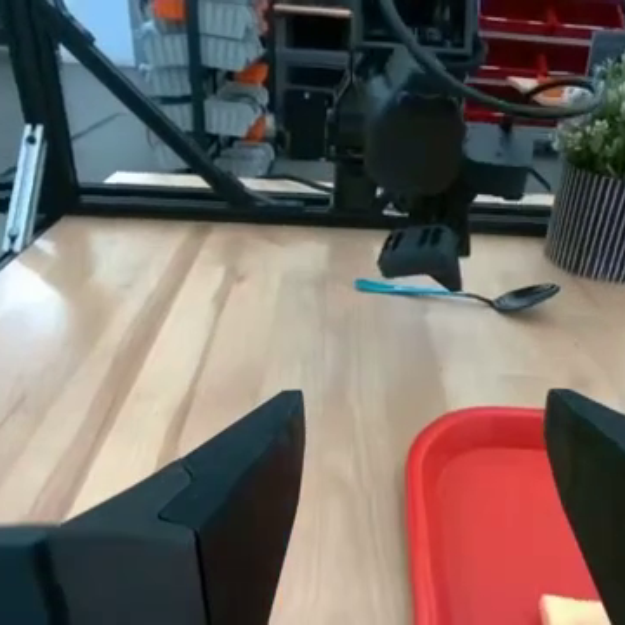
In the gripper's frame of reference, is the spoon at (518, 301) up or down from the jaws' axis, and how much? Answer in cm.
You'd move 11.6 cm down.
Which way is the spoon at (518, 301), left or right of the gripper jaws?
Confirmed: right.
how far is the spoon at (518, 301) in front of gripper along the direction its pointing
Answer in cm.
Approximately 39.6 cm.
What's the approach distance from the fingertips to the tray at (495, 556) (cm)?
Estimated 13.6 cm.
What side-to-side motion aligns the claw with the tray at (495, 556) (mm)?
Should be 57 mm right.
